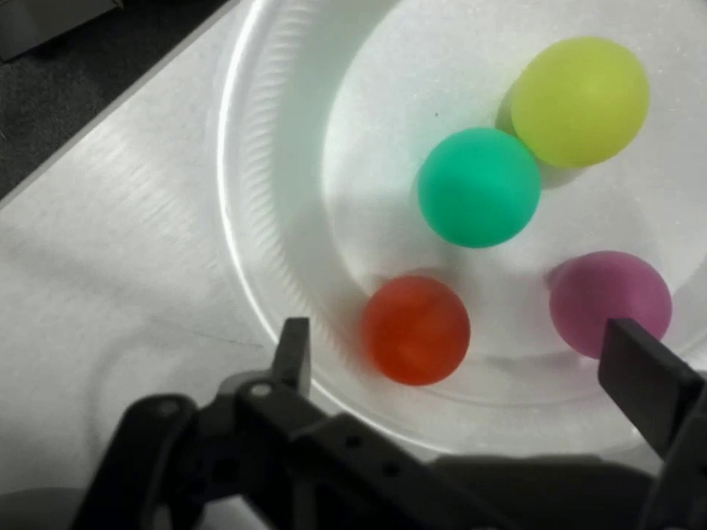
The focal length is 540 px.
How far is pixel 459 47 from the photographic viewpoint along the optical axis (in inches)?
7.28

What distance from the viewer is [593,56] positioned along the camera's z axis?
0.160 m

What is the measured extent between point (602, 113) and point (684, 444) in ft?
0.342

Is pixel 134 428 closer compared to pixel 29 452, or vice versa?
pixel 134 428

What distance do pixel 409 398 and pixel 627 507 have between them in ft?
0.505

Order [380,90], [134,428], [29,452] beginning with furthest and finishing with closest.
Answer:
[29,452]
[380,90]
[134,428]

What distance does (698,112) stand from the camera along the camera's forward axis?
0.639 feet

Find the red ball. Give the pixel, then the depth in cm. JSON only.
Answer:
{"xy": [417, 330], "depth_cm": 18.8}

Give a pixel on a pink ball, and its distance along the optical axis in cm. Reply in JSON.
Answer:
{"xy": [604, 302], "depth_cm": 18.1}

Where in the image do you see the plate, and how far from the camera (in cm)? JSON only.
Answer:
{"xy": [258, 148], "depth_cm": 17.8}

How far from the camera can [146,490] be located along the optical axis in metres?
0.086

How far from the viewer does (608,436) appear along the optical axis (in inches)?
9.68

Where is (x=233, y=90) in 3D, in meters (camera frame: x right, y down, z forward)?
(-0.036, -0.052, 0.160)

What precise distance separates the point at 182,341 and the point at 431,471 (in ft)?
0.528

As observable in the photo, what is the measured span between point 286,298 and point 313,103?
70 mm

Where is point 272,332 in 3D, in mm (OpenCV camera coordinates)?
(-30, 25, 197)

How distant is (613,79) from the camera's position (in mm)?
160

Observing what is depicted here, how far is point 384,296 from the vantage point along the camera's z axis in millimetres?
198

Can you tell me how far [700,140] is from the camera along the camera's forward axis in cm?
19.9

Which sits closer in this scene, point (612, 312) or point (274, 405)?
point (274, 405)
